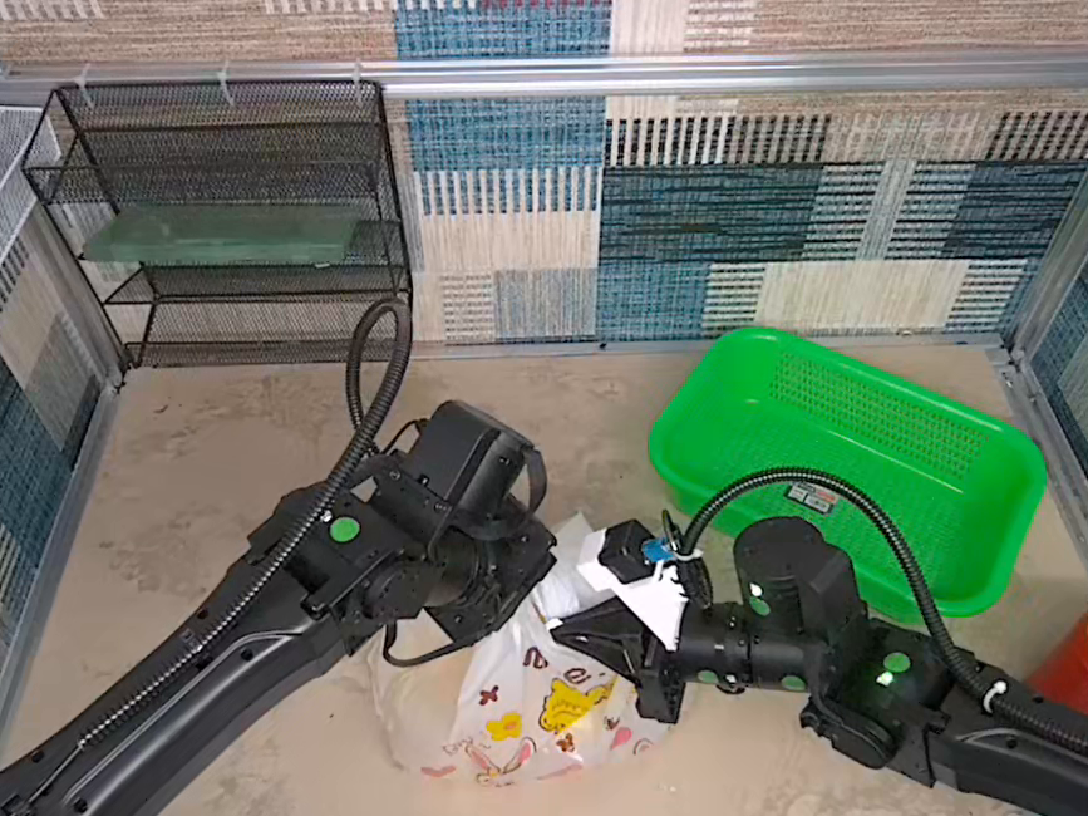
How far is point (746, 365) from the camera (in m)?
1.12
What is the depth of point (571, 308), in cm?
123.1
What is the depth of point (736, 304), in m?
1.23
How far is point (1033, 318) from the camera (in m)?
1.23
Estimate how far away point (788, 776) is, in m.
0.88
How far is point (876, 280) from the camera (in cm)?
120.6
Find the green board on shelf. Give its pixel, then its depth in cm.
(181, 234), 100.1 cm
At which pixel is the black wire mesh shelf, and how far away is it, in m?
(226, 220), 1.091 m
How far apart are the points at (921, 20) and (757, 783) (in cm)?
75.8
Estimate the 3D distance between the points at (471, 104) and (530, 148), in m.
0.08
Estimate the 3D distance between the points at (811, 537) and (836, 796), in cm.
39.9
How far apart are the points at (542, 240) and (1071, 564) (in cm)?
69.7
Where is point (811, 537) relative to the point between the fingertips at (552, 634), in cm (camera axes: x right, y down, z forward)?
16.0, -8.7, -12.9
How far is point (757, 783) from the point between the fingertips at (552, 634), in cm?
29.6
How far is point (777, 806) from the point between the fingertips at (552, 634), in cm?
31.2
